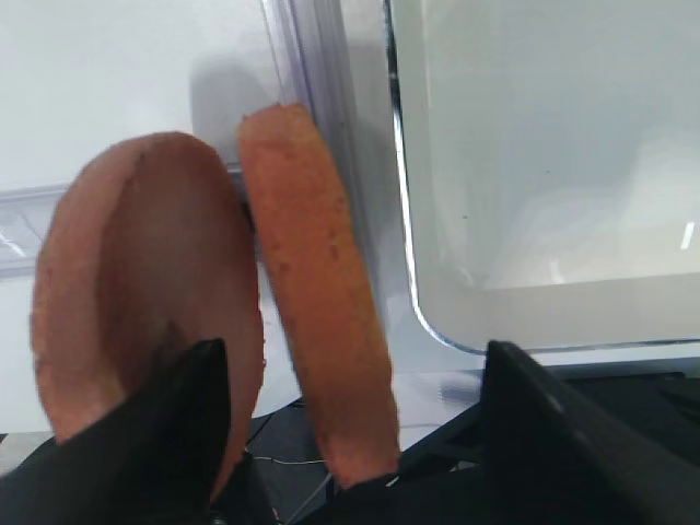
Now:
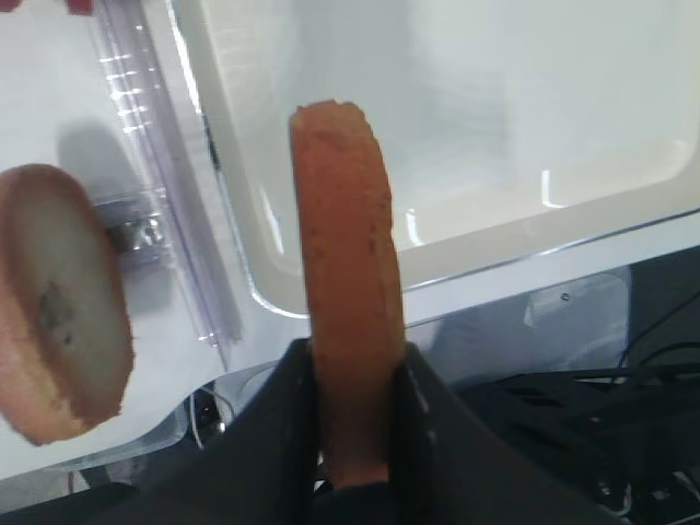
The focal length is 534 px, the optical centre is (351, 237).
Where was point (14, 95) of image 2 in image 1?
[138, 14]
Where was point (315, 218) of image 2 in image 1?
moved
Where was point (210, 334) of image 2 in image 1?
hidden
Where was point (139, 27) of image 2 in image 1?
out of view
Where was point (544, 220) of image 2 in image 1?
out of view
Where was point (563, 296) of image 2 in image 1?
out of view
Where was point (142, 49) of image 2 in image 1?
out of view
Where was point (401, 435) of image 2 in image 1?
on the gripper
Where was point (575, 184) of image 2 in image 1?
out of view
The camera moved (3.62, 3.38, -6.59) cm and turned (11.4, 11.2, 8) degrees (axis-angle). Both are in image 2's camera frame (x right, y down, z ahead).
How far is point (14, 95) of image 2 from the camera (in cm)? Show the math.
Match in image 1: (138, 14)
Lens distortion: small
With the camera's turn undone = (138, 14) rotated by (-11.4, -11.2, -8) degrees = (-2, 154)
Disparity in y = 154 - 95 = 59 px
Pixels from centre = 154 - 237 = -83 px
Depth = (focal length · move down - pixels from centre · move ahead) / disparity = (534 · 3.38 - (-83) · (-6.59)) / 59 = (1804.92 - 546.97) / 59 = 1257.95 / 59 = 21.3 cm
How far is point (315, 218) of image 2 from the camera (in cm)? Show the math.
Match in image 1: it moved, so can't triangulate
Depth by eye ≈ 9.4 cm
